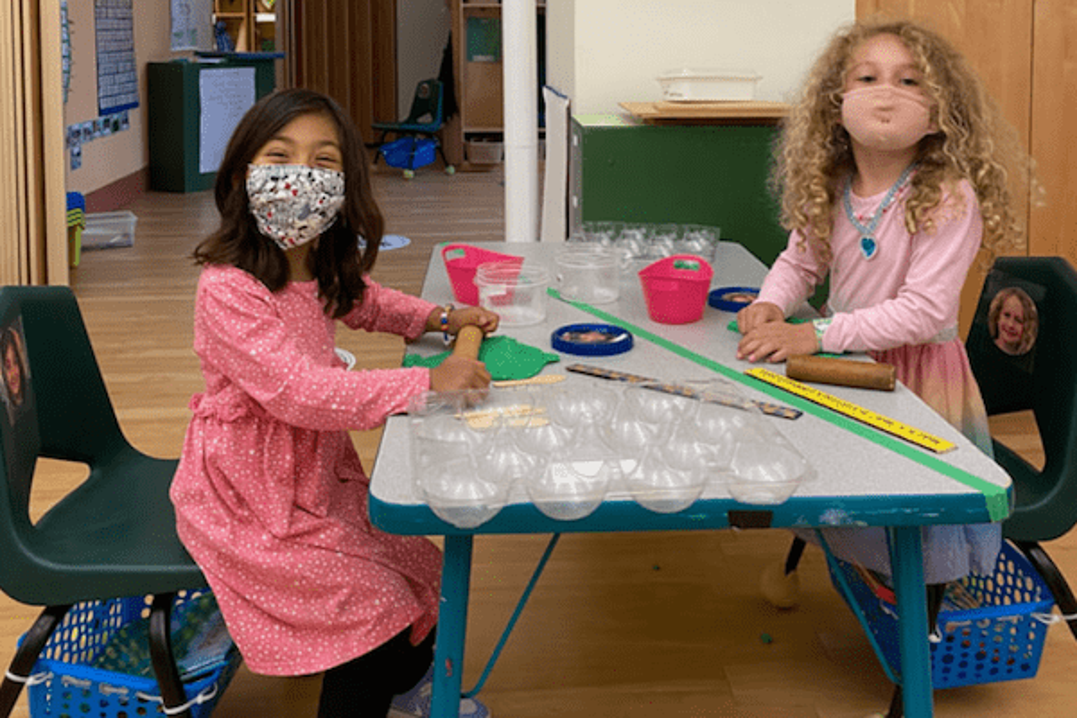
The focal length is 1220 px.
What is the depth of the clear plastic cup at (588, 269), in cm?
207.4
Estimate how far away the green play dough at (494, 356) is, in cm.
167.1
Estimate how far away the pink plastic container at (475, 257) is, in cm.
203.7
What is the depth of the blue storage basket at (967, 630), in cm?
195.2
